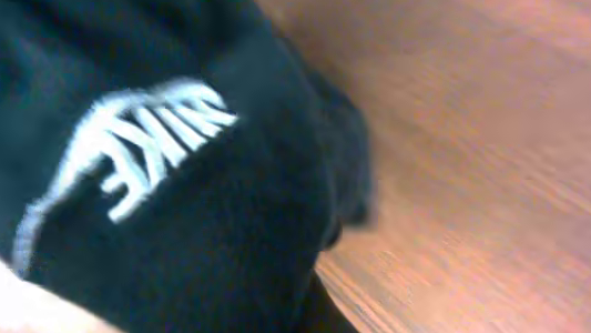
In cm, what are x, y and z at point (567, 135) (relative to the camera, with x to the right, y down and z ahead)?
(19.7, -2.2, 27.5)

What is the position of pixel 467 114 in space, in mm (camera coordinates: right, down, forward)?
(133, -40, 290)

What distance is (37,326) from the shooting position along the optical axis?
31.2 centimetres

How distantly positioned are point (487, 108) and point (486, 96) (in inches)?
0.40

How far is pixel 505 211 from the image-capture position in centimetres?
27.1

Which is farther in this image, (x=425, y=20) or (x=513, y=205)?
(x=425, y=20)

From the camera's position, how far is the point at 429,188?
28.3cm

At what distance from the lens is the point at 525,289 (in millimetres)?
259

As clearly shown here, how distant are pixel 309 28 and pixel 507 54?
16.2 cm

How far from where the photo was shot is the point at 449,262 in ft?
0.886

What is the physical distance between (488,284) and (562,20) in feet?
0.694

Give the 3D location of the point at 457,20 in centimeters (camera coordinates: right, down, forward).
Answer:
(13.4, -12.1, 30.8)

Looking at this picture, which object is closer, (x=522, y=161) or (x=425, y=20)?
(x=522, y=161)

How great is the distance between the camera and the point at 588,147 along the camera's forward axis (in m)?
0.272

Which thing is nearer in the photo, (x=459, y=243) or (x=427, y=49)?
(x=459, y=243)

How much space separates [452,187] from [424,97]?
0.075 m

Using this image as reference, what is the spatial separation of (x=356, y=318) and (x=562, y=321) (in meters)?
0.134

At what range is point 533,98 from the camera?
0.934ft

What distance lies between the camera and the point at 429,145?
29.0 cm

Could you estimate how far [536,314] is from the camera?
0.836 feet

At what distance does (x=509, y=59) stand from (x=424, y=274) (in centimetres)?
18.1
